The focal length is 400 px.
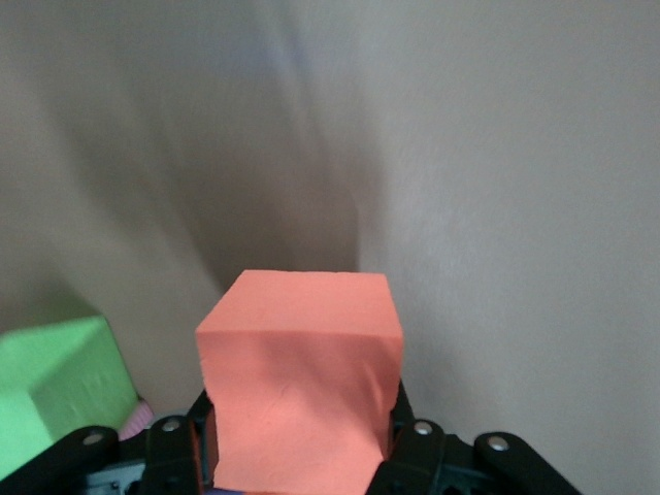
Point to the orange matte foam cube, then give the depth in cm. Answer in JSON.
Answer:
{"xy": [299, 376], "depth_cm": 11.7}

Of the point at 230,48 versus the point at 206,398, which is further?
the point at 230,48

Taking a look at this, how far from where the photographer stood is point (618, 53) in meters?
0.171

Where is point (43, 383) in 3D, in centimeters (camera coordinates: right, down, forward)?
(-12.7, 5.8, 17.4)

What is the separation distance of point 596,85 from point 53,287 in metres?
0.284

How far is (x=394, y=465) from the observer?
0.091 metres

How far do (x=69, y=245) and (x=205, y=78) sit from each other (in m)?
0.111

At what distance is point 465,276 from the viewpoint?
20.8 cm

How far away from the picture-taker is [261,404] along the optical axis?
4.76 inches

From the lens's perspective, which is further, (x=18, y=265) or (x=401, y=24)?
(x=18, y=265)

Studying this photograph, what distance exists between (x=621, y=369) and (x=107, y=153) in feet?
0.977

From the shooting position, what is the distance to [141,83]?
176 mm

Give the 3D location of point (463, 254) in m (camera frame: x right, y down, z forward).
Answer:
(0.066, 0.001, 0.203)

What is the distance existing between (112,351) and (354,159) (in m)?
0.169

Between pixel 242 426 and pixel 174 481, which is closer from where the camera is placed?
pixel 174 481

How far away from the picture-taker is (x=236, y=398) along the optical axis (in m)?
0.121

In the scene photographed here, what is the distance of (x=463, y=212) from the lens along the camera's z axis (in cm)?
19.6

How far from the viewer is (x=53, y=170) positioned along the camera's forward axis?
190 mm
